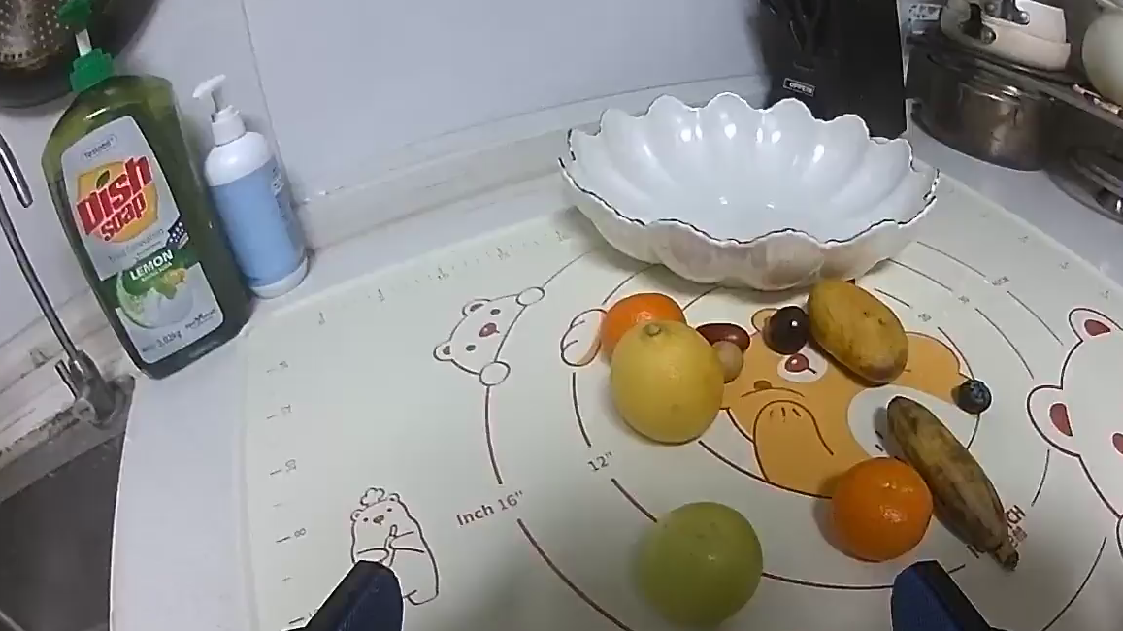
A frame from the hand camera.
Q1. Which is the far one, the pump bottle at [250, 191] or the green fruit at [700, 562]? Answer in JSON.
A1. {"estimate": "pump bottle"}

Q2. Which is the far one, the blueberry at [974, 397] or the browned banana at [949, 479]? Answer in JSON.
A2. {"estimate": "blueberry"}

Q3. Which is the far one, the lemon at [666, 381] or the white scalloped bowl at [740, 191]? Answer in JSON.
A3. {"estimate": "white scalloped bowl"}

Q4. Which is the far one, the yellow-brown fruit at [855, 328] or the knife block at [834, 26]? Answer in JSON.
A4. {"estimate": "knife block"}

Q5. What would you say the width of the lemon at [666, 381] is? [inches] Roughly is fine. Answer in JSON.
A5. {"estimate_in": 2}

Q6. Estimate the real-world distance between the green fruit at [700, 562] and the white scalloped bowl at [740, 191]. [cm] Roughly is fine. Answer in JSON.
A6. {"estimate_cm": 38}

